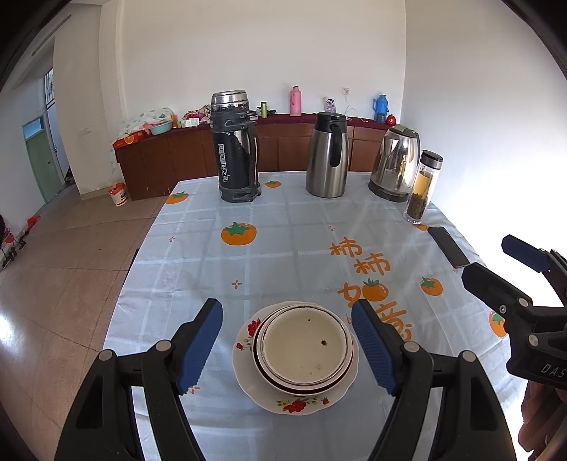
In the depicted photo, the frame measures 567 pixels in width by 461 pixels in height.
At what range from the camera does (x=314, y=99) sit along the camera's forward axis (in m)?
2.17

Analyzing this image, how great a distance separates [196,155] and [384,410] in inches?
100.43

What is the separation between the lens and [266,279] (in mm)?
434

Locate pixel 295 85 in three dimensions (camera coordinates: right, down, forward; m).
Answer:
(0.114, -1.853, 2.047)

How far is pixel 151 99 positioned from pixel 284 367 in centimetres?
314.0

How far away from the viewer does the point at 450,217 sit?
1.65 metres

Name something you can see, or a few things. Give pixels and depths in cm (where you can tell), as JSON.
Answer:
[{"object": "kettle", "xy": [397, 163], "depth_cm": 61.6}, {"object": "dark-rimmed bowl", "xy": [301, 385], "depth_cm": 20.9}, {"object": "floral plate", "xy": [248, 369], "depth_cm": 26.5}, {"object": "phone", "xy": [448, 246], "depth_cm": 49.3}, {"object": "black flask", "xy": [236, 149], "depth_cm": 54.7}, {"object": "cream bowl", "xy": [306, 346]}]

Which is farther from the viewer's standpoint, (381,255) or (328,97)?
(328,97)

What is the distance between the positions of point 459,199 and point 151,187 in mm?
3421

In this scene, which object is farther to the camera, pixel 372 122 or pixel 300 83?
pixel 372 122

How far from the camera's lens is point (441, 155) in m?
1.65

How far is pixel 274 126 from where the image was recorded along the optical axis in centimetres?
201.8

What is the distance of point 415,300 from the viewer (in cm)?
38.3

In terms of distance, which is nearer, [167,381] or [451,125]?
[167,381]

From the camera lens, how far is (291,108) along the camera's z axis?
2.12 meters

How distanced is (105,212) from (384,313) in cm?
333.9

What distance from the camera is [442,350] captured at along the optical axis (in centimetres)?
29.3

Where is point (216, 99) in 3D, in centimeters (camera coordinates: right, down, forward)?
(-18.3, -38.0, 45.9)
